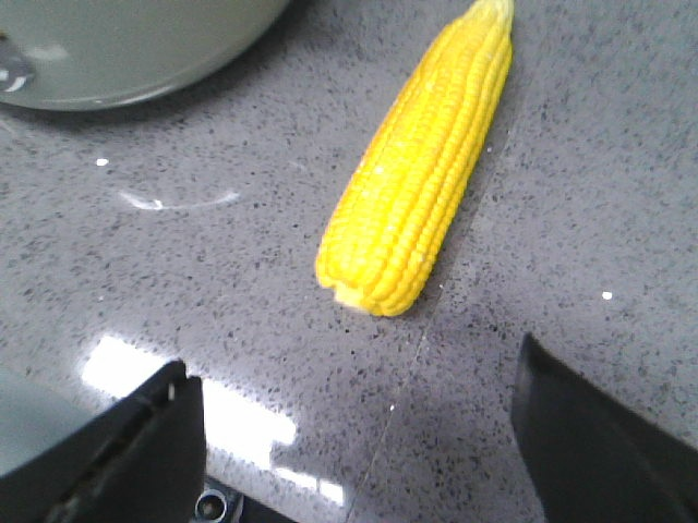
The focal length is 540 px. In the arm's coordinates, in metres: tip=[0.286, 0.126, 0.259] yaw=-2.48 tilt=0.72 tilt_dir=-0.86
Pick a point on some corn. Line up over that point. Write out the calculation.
Corn: at (396, 209)
Spot straight below the gripper: (371, 425)
Gap right in the image ≈ 0.014 m
Gap up in the image ≈ 0.085 m
Image right, in the arm's axes = (cos(yaw), sin(yaw)) = (cos(-2.48), sin(-2.48)) = (-0.789, -0.614)
Image up, in the arm's axes = (-sin(yaw), cos(yaw)) = (0.614, -0.789)
Move = gap right × image right + gap up × image up = 0.014 × (-0.789, -0.614) + 0.085 × (0.614, -0.789) = (0.041, -0.076) m
Target = tip + move = (0.286, 0.126) + (0.041, -0.076) = (0.327, 0.050) m
Length of the move = √(0.041² + (-0.076)²) = 0.086 m
Already lined up (within 0.02 m)? 0.086 ≥ 0.02, so no
